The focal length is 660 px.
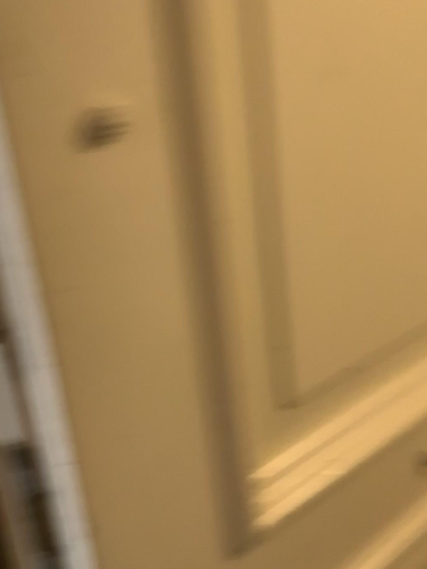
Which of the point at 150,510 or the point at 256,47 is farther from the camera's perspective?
the point at 256,47

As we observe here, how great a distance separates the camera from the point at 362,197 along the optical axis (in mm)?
589

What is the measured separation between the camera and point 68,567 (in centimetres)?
49

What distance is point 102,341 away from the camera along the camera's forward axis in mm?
429

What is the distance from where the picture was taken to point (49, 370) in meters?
0.43

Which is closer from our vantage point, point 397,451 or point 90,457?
point 90,457

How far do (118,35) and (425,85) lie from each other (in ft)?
0.91

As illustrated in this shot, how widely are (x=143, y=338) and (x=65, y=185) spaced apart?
0.39 ft

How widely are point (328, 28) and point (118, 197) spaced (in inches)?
11.1

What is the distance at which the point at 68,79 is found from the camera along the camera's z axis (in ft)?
1.26

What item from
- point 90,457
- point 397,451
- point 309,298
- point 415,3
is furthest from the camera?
point 309,298

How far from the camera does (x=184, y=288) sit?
44cm

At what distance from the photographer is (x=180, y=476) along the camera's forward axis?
0.48 metres

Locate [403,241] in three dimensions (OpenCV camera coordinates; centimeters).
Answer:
(16, -4, 58)

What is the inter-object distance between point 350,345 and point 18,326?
0.35 metres

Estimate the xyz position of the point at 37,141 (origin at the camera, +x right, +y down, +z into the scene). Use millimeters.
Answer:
(-100, -81, 374)

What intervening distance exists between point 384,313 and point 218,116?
26cm

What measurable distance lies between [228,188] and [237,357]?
0.41 ft

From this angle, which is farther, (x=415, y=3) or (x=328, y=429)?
(x=328, y=429)

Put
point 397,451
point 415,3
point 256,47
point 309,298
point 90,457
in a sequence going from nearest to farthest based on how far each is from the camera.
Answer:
point 90,457 < point 256,47 < point 415,3 < point 397,451 < point 309,298

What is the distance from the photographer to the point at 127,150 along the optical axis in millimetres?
408

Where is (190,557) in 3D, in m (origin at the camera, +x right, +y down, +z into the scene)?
(-0.02, 0.21, 0.51)

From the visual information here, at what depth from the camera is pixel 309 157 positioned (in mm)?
583
